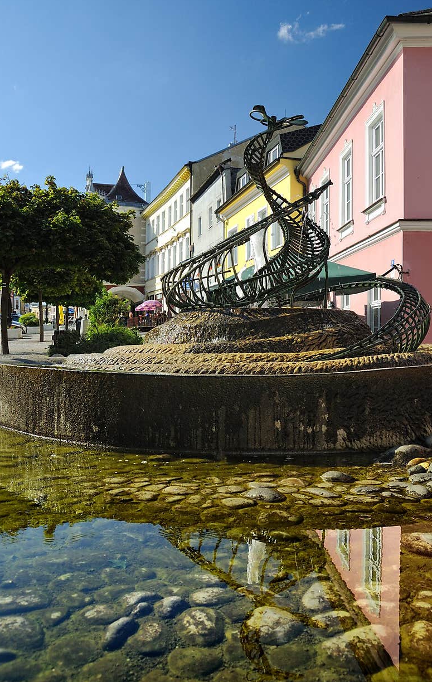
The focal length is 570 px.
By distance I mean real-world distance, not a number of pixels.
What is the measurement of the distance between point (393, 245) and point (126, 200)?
51947mm

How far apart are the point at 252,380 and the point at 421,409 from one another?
1.47m

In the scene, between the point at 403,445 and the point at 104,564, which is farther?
the point at 403,445

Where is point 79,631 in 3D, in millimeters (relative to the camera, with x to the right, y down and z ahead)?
(-461, 982, 1911)

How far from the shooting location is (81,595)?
2.18 metres

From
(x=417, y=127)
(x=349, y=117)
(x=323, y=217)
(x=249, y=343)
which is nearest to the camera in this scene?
(x=249, y=343)

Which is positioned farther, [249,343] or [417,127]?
[417,127]

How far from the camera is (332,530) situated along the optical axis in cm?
288

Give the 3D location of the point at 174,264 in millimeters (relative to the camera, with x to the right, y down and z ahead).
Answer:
(-3091, -5665, 42577)

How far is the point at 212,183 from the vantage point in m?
32.3

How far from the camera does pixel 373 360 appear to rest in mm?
5229

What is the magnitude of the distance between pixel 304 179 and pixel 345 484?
17581 mm

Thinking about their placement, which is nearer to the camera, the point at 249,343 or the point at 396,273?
the point at 249,343

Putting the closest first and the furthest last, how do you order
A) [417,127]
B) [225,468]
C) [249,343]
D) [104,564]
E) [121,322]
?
1. [104,564]
2. [225,468]
3. [249,343]
4. [417,127]
5. [121,322]

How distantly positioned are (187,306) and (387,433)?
3806mm

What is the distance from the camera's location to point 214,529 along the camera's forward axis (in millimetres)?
2917

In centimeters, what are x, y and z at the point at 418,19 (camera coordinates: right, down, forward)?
(369, -583, 1054)

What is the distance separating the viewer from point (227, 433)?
4.81 m

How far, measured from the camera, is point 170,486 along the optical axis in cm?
378

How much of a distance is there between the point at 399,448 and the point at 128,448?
7.55 ft

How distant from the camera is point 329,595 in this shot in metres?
2.11

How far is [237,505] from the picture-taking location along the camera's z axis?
3300 millimetres

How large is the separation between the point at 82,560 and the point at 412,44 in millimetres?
11384
